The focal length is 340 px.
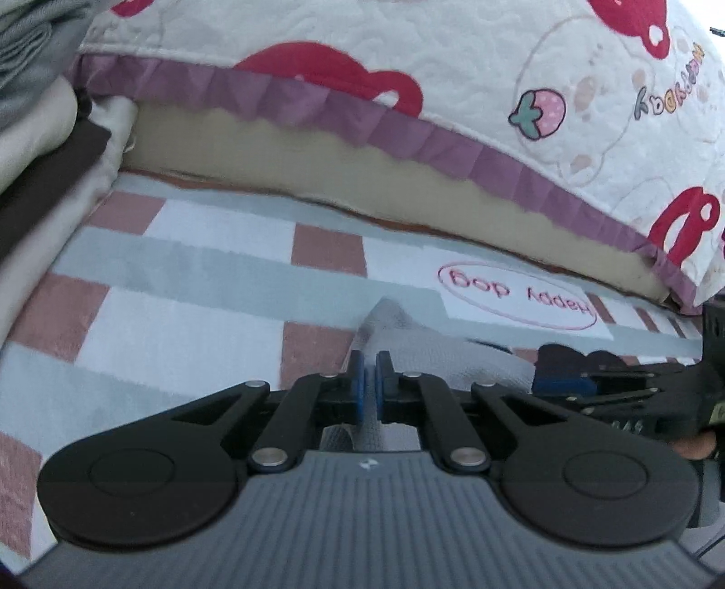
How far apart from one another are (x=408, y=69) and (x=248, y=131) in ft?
0.557

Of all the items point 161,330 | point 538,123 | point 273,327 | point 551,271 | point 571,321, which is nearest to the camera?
point 161,330

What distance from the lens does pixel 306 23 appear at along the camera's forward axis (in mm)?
238

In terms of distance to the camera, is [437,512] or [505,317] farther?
[505,317]

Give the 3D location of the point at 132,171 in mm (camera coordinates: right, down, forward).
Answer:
(-263, -127, 302)

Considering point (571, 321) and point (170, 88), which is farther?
point (571, 321)

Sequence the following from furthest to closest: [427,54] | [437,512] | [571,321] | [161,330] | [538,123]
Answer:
[571,321]
[538,123]
[427,54]
[161,330]
[437,512]

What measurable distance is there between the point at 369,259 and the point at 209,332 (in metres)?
0.167

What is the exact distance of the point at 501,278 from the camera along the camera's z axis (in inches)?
15.03

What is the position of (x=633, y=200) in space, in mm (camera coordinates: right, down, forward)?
(413, -129, 392)

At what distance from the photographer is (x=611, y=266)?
0.485 metres

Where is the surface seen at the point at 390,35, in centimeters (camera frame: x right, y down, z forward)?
(2.2, -23.1, 25.4)

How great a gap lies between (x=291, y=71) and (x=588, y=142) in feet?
1.174

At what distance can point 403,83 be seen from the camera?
11.31 inches

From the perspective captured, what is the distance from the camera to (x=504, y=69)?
27.9cm

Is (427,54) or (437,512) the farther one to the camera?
(427,54)

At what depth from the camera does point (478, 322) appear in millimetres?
306

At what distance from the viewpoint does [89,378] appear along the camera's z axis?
5.74 inches

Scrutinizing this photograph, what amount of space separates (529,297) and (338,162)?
0.268m

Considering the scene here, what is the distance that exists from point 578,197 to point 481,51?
0.238 metres

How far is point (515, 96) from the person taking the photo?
29.8 cm

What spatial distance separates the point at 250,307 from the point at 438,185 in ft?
0.816

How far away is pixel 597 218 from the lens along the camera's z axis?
40.4cm
